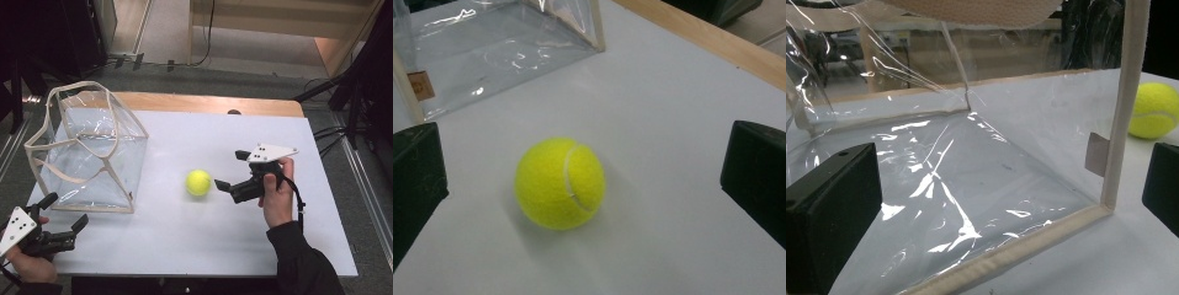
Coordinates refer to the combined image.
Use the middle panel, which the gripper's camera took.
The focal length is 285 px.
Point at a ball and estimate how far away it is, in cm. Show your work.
Location: (560, 181)
Endpoints: (560, 138), (560, 230)
Apparent size = 230 − 138 = 92 px
Actual size ≈ 6.2 cm
Depth = focal length × actual size / apparent size = 285 × 6.2 / 92 = 19.2 cm
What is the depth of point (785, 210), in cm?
7.0
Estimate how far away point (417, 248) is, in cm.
21.4
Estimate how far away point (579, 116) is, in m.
0.300
